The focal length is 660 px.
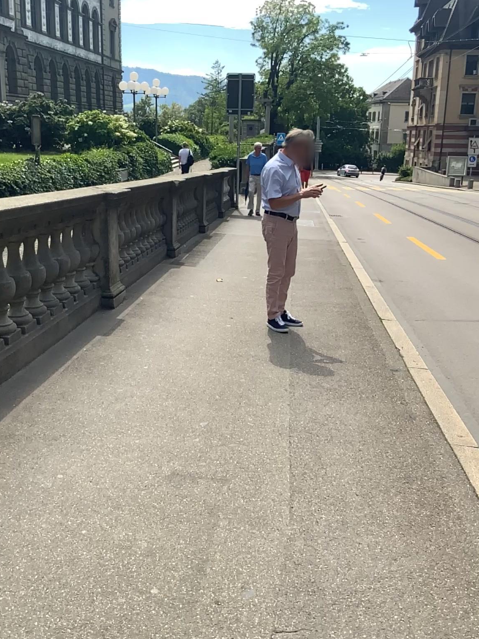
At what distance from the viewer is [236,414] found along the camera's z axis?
12.3 ft

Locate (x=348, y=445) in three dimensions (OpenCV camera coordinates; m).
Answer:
(0.56, 0.65, 3.44)

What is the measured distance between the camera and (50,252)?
15.5 ft

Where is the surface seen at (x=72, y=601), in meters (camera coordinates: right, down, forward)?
(-0.54, 0.90, 2.16)

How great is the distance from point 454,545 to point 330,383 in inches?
70.5

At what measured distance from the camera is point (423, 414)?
3884mm

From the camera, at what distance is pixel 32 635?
199 cm

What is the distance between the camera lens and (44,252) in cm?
461

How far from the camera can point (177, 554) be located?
2449 millimetres

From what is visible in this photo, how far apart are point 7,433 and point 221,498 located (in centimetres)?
116

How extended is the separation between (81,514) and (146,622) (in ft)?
2.20

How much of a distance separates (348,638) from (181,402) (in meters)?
1.96

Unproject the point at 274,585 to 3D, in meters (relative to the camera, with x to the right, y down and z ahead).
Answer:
(0.12, 0.92, 2.32)

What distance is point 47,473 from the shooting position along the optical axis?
2.93 meters

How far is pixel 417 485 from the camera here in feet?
10.0

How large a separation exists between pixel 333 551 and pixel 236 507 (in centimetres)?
45

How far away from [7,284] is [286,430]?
6.20 feet

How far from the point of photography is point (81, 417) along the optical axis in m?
3.53
